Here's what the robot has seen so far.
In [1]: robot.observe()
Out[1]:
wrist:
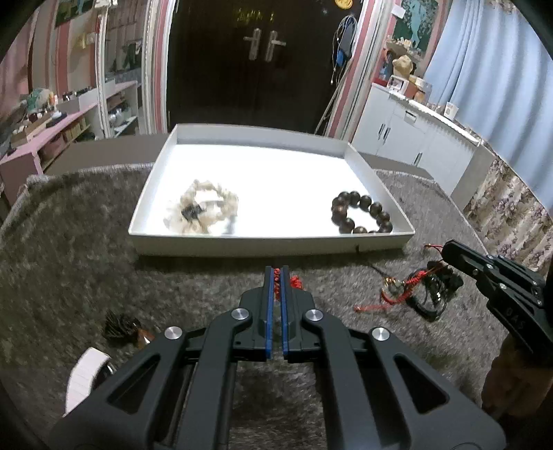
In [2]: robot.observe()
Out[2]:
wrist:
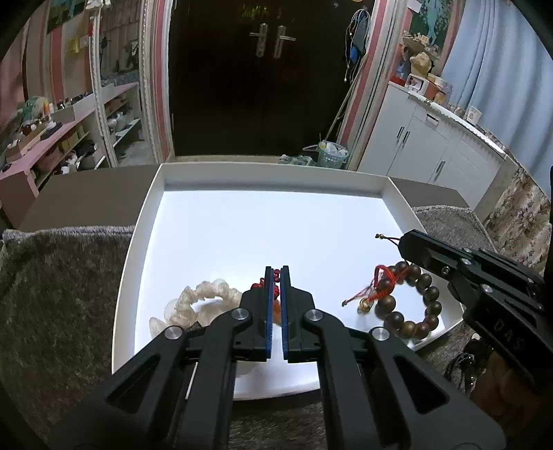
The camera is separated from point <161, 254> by 0.187 m.
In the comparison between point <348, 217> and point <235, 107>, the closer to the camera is point <348, 217>.
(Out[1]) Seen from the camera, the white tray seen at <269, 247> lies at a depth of 0.200 m.
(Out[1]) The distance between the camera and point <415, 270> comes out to 0.241 m.
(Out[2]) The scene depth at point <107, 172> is 0.270 m.
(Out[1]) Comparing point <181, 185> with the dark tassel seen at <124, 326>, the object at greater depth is point <181, 185>.
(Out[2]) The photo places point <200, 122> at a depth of 1.511 m.
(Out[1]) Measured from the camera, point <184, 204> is 0.209 m away.
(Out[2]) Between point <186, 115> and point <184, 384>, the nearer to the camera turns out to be point <184, 384>.
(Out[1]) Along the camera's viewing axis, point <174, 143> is 0.306 m out.
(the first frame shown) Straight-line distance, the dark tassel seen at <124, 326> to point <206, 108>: 1.799 m.
